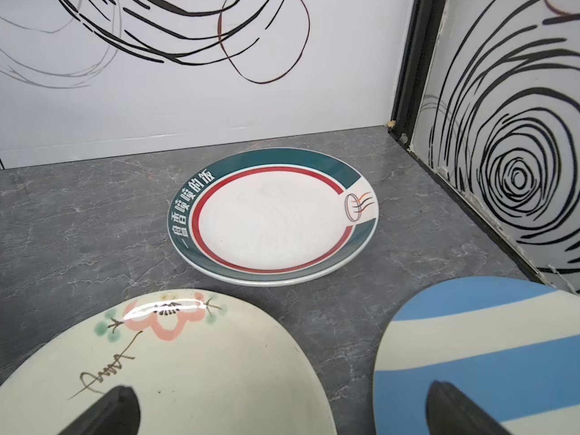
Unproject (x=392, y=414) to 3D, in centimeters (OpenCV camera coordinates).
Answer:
(5.7, 10.3, 16.7)

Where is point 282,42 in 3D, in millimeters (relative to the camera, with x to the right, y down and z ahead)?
(-12, -223, 417)

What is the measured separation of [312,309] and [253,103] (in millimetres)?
327

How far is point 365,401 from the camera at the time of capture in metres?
0.180

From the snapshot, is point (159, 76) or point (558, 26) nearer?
point (558, 26)

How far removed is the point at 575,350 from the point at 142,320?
285 millimetres

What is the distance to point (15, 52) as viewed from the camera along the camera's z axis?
374 mm

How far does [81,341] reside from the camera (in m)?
0.197

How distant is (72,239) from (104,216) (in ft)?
0.120

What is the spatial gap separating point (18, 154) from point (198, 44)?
0.310 meters

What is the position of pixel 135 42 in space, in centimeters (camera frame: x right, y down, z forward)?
(-20.0, -21.1, 38.9)

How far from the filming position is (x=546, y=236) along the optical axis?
11.66 inches

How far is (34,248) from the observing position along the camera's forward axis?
28.3 centimetres

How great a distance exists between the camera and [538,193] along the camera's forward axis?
0.300m

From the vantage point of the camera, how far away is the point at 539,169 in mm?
298

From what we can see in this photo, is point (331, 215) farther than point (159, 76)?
No

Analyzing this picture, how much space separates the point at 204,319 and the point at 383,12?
0.428 metres

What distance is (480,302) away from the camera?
218mm

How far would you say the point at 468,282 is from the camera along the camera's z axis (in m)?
0.229

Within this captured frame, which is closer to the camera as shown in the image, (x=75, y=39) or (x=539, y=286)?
(x=539, y=286)

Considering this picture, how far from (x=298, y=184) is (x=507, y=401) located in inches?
9.44

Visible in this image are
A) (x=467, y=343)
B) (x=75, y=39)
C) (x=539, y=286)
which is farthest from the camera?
(x=75, y=39)

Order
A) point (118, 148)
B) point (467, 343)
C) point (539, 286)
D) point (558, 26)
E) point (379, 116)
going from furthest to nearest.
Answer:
point (379, 116)
point (118, 148)
point (558, 26)
point (539, 286)
point (467, 343)
